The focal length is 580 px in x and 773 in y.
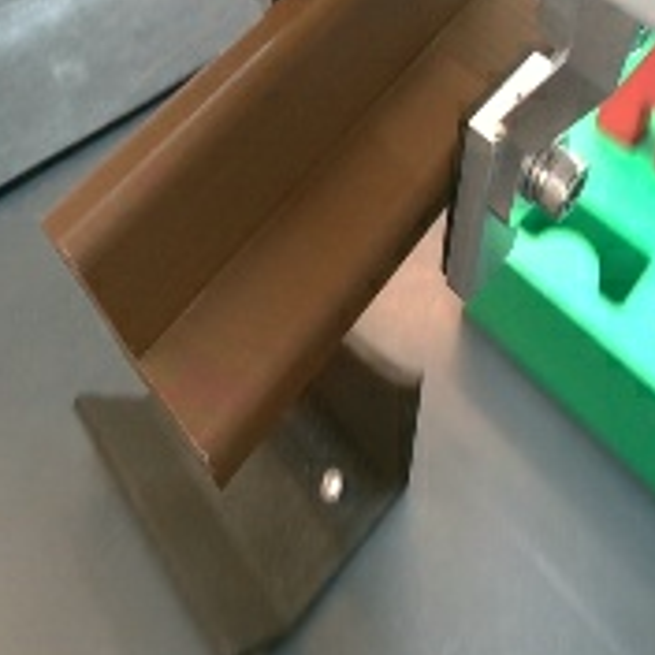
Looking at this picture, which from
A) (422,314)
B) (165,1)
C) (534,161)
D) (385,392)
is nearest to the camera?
(534,161)

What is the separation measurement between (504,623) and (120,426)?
0.19 meters

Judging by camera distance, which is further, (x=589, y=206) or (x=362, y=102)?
(x=589, y=206)

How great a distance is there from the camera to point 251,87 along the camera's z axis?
12.2cm

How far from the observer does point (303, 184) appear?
0.444ft

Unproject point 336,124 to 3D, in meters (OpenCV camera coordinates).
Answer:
(0.002, -0.037, 0.137)

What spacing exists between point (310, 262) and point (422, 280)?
0.23 meters

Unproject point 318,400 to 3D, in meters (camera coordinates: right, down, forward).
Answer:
(-0.004, 0.028, 0.307)

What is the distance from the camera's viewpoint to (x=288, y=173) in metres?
0.13

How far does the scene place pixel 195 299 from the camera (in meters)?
0.13

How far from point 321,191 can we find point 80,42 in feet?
1.14

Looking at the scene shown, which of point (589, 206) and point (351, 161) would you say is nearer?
point (351, 161)

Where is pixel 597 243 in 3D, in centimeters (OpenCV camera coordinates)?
(15.0, -3.5, 31.3)

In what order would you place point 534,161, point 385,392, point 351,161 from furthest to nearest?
point 385,392, point 351,161, point 534,161

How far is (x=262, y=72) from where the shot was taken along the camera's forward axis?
123 millimetres

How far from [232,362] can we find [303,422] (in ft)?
0.60

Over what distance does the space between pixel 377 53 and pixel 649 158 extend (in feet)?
0.84

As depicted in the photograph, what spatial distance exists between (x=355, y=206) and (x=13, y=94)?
0.35 meters

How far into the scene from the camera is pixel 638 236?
297 mm

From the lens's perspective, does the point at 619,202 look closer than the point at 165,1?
Yes

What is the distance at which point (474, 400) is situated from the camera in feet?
1.03

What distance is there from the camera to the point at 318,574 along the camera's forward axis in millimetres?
266

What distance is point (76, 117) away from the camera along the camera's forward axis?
0.41m
